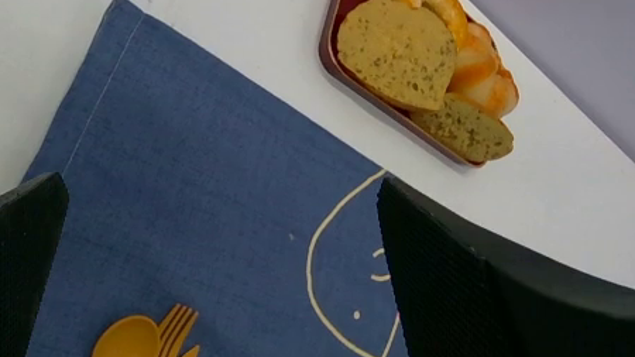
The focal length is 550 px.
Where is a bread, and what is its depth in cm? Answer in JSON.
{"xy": [398, 48], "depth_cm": 48.1}
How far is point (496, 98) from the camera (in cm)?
54.4
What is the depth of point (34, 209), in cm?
13.2
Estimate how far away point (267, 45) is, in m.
0.451
